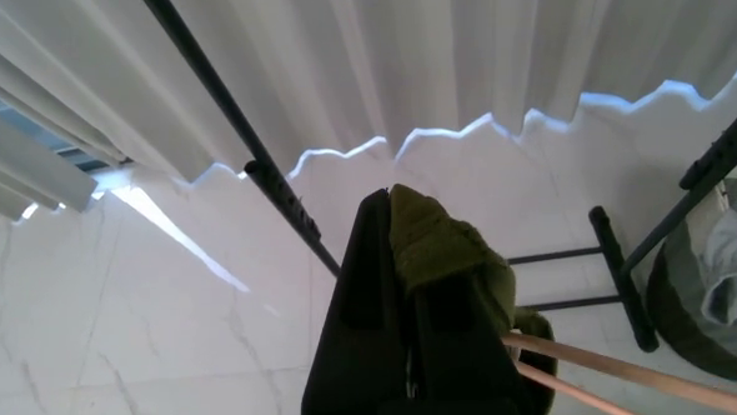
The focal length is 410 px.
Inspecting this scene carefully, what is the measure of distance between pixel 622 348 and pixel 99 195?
1904 mm

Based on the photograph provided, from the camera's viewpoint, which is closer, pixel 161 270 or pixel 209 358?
pixel 209 358

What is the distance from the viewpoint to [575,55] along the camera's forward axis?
117.0 cm

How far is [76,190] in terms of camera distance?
1612 mm

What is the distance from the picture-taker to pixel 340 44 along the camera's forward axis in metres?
1.141

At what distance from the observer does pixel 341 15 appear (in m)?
1.045

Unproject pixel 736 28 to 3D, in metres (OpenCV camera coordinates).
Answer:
(0.999, -0.487, 1.132)

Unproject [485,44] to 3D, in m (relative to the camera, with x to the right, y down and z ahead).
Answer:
(0.333, -0.463, 1.164)

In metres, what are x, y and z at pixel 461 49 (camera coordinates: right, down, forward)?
(0.264, -0.446, 1.156)

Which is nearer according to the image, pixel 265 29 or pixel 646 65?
pixel 265 29

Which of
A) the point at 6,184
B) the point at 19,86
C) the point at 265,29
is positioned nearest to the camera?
the point at 265,29

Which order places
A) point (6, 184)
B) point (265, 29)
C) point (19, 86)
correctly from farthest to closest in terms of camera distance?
1. point (6, 184)
2. point (19, 86)
3. point (265, 29)

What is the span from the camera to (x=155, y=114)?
1324mm

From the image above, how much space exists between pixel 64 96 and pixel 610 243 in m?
1.718

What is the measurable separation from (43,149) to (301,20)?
1.172 meters

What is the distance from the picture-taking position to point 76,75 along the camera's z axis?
112.9 cm

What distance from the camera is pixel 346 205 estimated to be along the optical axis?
55.29 inches

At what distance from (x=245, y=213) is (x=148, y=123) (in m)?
0.440

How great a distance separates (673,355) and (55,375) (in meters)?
1.828

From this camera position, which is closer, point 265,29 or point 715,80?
point 265,29

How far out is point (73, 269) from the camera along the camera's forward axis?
58.87 inches

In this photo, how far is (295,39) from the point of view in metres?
1.095

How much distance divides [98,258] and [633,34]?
6.329 feet
